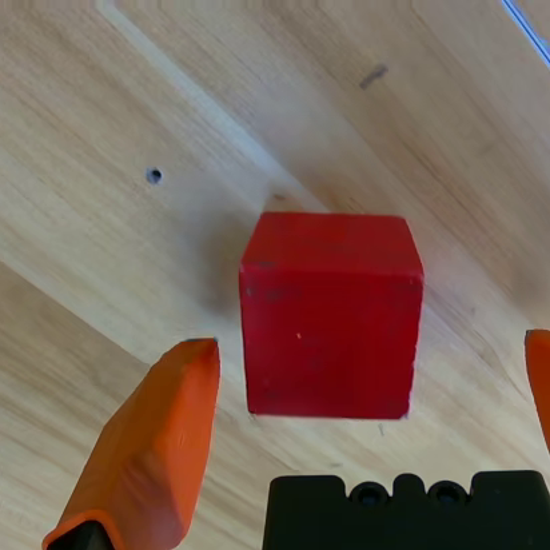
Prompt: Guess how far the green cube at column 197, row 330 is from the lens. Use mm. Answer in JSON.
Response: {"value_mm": null}

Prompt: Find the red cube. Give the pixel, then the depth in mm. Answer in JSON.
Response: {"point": [331, 315], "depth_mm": 116}

